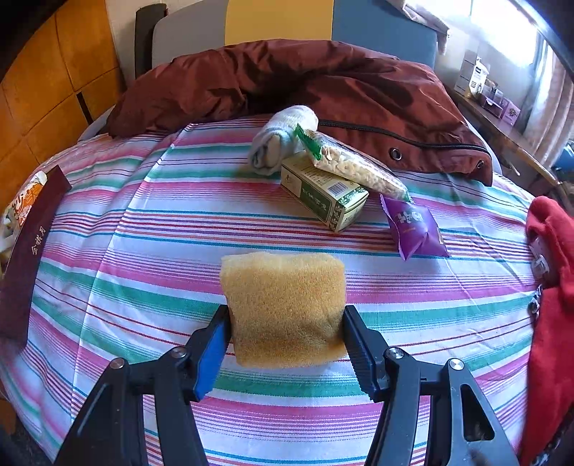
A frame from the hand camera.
Question: Could you estimate how far the point at (272,438) is from the camera (cm)? Number only.
Answer: 9.4

Question: Of the two, the point at (370,85) and the point at (309,143), which is closest to the camera?
Answer: point at (309,143)

Question: how far is the point at (370,85) from the point at (309,143) in real life
Report lengths in cm. Number only.
Answer: 14.9

Question: I'd like the distance from the camera to the point at (228,200). Report lengths in cm. Number only.
Answer: 18.5

